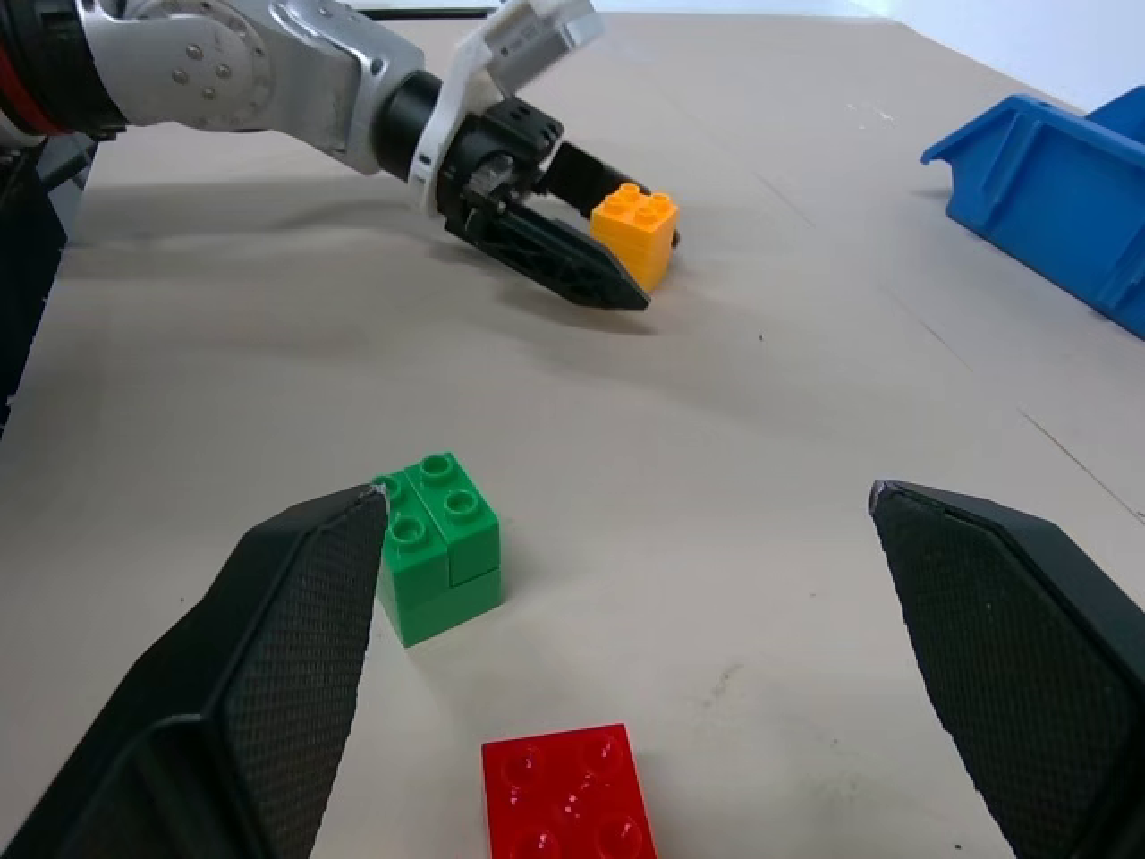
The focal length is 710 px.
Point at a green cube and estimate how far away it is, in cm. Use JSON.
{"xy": [441, 546], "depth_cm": 17.5}
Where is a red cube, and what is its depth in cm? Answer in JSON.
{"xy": [568, 791], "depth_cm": 13.6}
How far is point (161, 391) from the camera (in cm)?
25.5
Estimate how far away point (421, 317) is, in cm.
29.7
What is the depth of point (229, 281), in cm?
30.4
